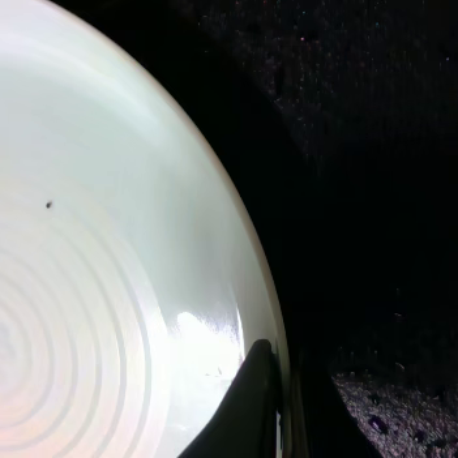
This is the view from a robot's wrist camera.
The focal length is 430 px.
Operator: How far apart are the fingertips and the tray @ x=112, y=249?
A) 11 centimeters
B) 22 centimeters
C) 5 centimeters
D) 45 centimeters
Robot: C) 5 centimeters
